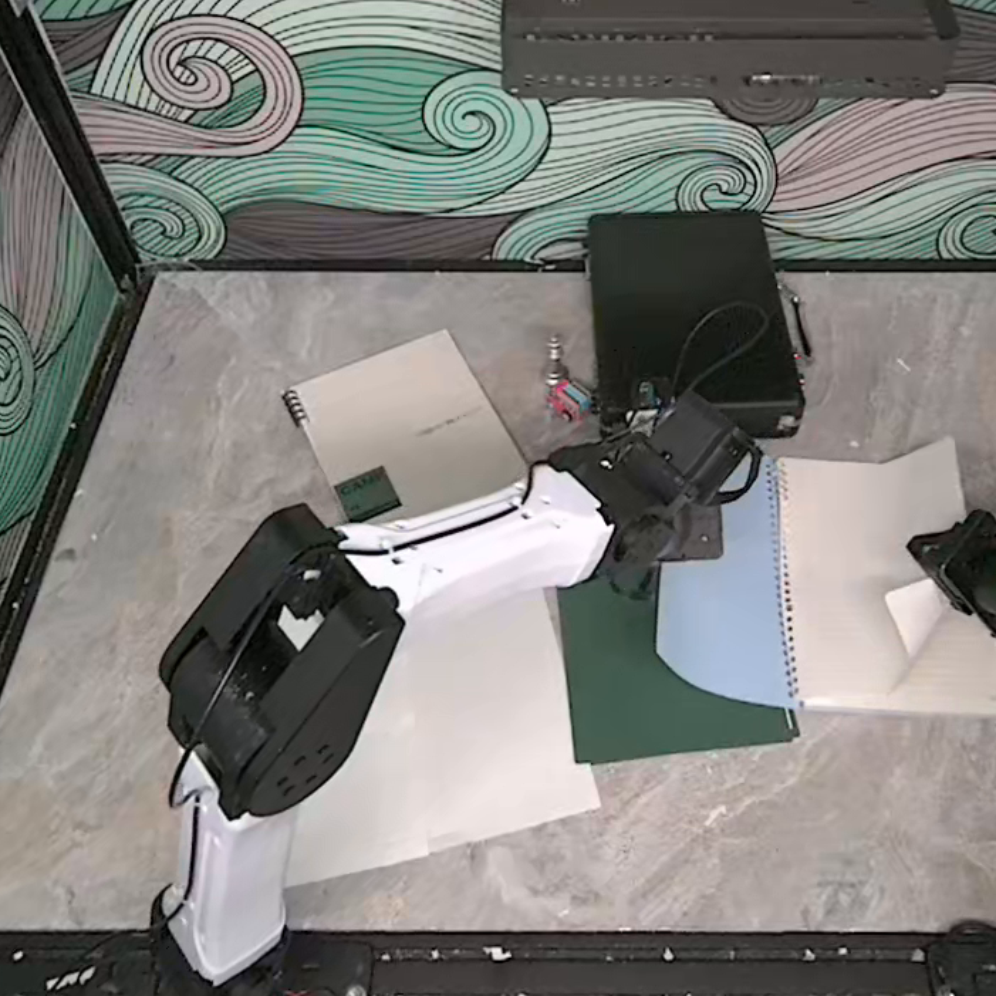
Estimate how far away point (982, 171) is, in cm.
117.9
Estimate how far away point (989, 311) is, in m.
1.200
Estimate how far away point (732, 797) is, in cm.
84.9
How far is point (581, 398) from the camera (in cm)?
107.4
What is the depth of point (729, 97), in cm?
111.8
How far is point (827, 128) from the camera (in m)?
1.141
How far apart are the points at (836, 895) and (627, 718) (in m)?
0.209
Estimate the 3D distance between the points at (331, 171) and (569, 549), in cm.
72.8
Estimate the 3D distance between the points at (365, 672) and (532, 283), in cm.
78.0
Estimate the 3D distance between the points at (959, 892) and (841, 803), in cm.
10.4
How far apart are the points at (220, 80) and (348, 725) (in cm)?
80.1
